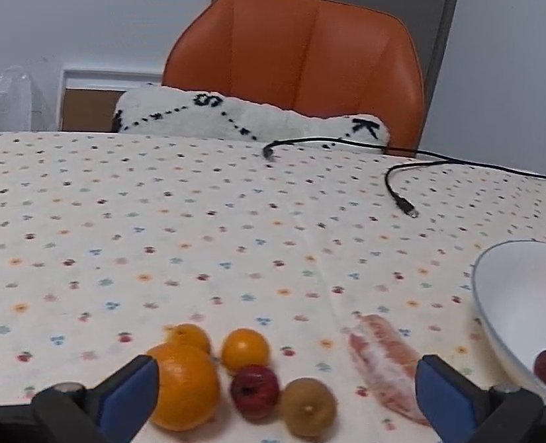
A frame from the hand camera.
Prompt: Estimate how far from the lens the surface at (442, 280) is.
a: 0.354 m
b: 0.521 m
Response: a

Prompt: Find the distance between the surface at (367, 151) and the camera.
a: 2.125 m
b: 4.016 m
c: 1.125 m
d: 0.595 m
Response: d

Prompt: The surface at (284, 298) is how far from the camera?
a: 0.308 m
b: 0.141 m
Response: a

Prompt: which one is more distant the surface at (529, 33) or the surface at (474, 344)
a: the surface at (529, 33)
b: the surface at (474, 344)
Response: a

Prompt: Which is the far one, the surface at (280, 61) or the surface at (270, 330)?
a: the surface at (280, 61)
b: the surface at (270, 330)
Response: a

Prompt: Give an estimate of the distance between the surface at (280, 61) and the surface at (474, 344).
a: 0.735 m
b: 1.550 m
c: 0.348 m
d: 0.165 m
Response: a

